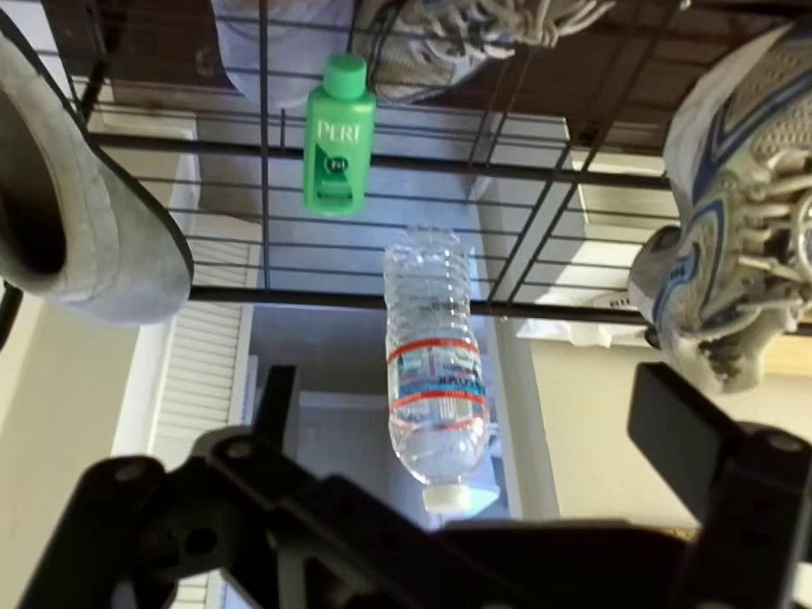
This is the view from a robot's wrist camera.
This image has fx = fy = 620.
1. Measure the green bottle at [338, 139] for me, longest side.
10.0 cm
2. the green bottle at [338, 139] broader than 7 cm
Nope
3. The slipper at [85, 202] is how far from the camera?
34.5 cm
